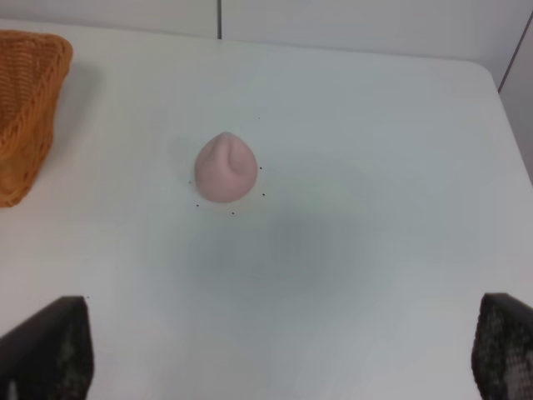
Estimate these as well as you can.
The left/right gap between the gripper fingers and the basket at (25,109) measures 22 cm left.
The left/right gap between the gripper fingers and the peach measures 4 cm left.
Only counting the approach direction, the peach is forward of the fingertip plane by 35 cm.
